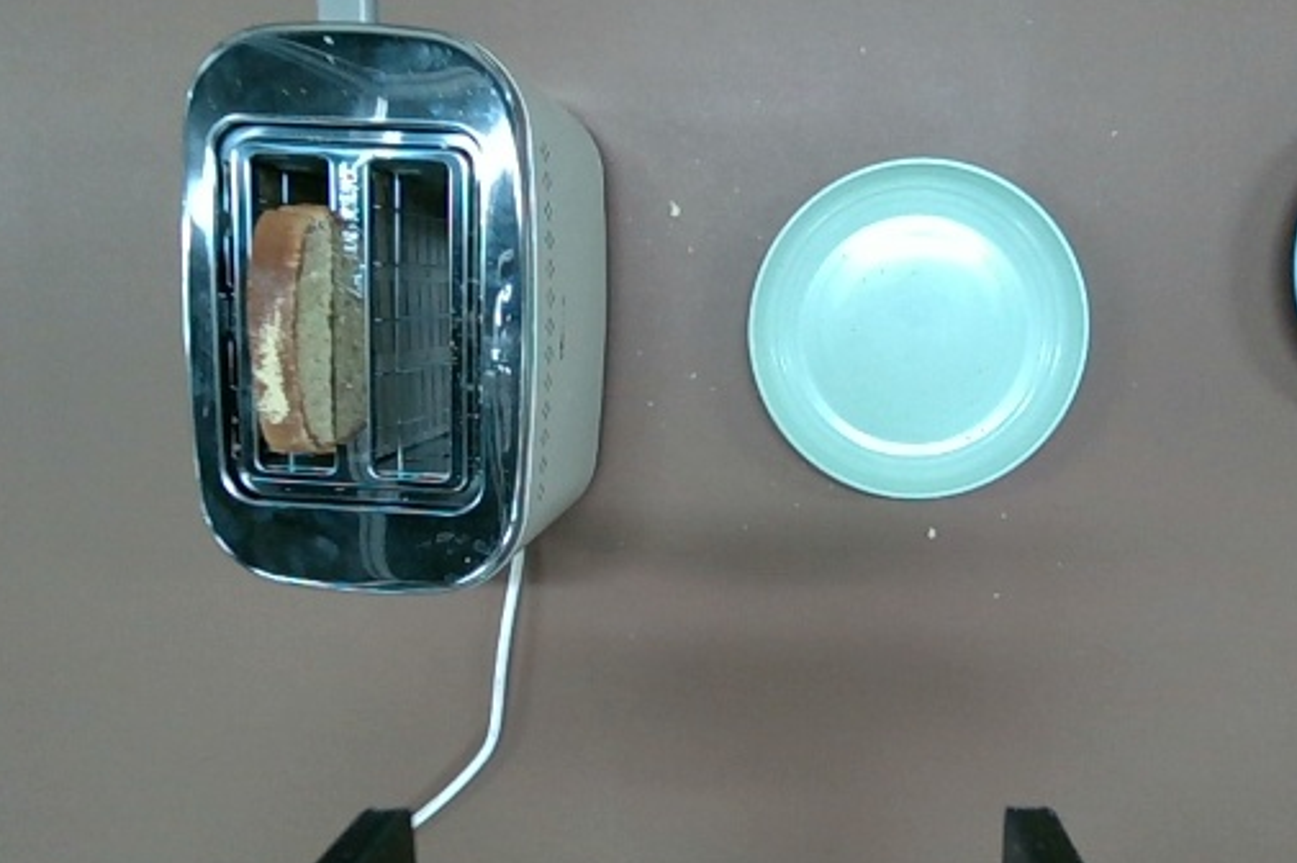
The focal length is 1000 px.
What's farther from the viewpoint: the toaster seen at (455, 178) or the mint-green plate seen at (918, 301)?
I'd go with the mint-green plate.
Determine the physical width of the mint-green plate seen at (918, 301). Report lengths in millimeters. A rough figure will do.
I'd say 199 millimeters.
